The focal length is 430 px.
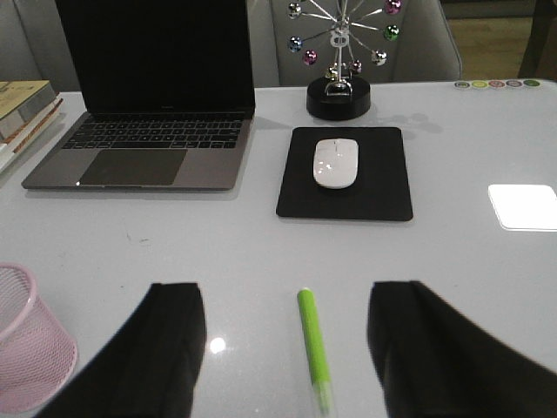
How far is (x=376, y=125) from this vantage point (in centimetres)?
66.4

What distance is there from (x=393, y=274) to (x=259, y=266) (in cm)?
14.2

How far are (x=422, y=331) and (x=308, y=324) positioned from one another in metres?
0.320

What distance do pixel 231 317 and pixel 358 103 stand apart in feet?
1.330

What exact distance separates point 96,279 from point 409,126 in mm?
481

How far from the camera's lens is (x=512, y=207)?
20.02 inches

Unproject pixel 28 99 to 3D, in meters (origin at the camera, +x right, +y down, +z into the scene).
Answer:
(-0.389, -0.156, 0.680)

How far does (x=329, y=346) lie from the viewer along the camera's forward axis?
1.292 ft

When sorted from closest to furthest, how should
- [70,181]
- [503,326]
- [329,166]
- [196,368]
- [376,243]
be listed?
1. [196,368]
2. [503,326]
3. [376,243]
4. [329,166]
5. [70,181]

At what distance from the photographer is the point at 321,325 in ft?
1.348

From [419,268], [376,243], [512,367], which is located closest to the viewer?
[512,367]

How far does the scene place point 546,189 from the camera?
1.730 feet

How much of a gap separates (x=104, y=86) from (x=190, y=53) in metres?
0.165

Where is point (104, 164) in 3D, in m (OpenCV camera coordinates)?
(-0.249, -0.051, 0.625)

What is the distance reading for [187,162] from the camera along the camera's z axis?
0.613 metres

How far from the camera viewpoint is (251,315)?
0.424 m

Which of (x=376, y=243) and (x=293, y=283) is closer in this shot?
(x=293, y=283)

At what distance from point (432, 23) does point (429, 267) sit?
1.751 feet

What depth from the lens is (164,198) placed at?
57.0 cm

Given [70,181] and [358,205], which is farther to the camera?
[70,181]

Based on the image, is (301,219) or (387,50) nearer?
(301,219)

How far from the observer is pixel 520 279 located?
16.98 inches

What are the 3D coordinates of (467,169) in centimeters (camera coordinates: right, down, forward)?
(25.2, -3.9, 56.7)
